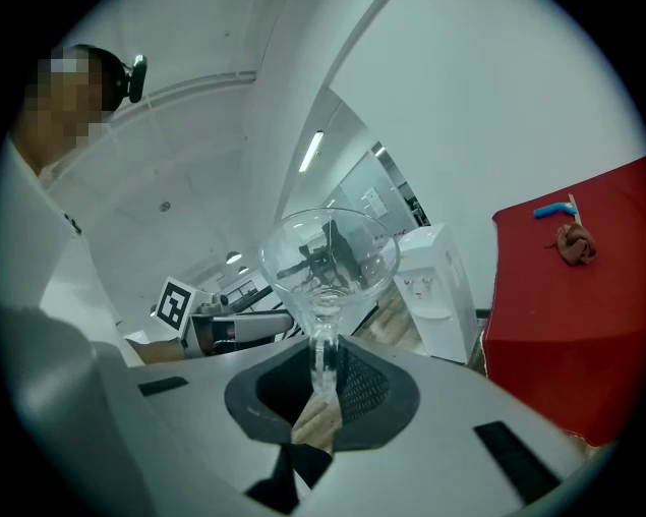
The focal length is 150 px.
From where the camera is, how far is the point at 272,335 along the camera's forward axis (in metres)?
0.19

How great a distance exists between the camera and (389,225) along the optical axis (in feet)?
11.37

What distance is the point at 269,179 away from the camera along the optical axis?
2371 millimetres

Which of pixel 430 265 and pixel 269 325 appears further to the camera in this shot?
pixel 430 265

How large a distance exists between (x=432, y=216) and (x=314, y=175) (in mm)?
3796

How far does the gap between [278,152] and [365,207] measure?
102.74 inches

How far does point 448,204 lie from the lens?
74.6cm

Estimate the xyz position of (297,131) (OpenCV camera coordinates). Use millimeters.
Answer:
(-274, -1345, 1348)

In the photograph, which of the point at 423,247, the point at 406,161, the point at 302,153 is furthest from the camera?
the point at 302,153

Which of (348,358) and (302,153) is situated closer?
(348,358)

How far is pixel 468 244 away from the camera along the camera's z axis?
0.74 m

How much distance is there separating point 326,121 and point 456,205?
9.478 feet

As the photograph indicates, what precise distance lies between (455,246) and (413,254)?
30.9 cm

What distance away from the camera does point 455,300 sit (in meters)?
0.60

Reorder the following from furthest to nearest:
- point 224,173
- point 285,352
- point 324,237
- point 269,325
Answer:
point 224,173, point 269,325, point 324,237, point 285,352

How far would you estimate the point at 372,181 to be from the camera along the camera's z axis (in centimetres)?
326.5

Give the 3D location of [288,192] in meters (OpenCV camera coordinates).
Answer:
(-0.604, -1.144, 2.523)

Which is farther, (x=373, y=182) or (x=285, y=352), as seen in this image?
(x=373, y=182)

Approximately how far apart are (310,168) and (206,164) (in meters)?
2.43

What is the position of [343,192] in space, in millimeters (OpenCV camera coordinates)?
(565, -1837, 4069)

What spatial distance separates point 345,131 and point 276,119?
76.93 inches

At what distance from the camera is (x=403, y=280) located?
31.12 inches

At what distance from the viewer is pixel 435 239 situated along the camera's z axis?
0.59 m
